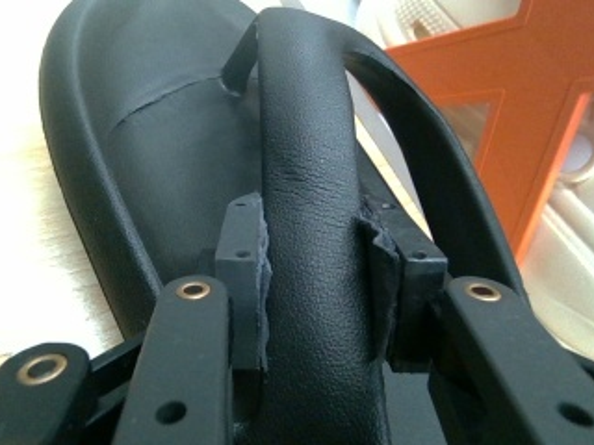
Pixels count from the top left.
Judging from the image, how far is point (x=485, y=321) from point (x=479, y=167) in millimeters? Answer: 130
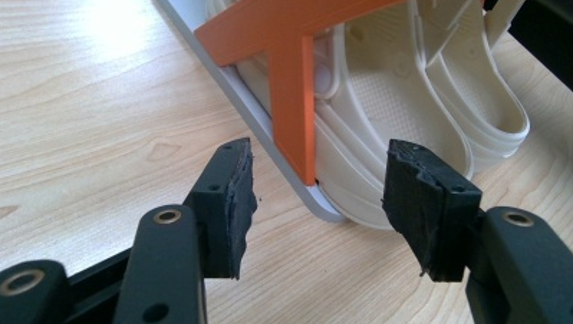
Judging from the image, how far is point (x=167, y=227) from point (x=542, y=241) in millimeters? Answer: 76
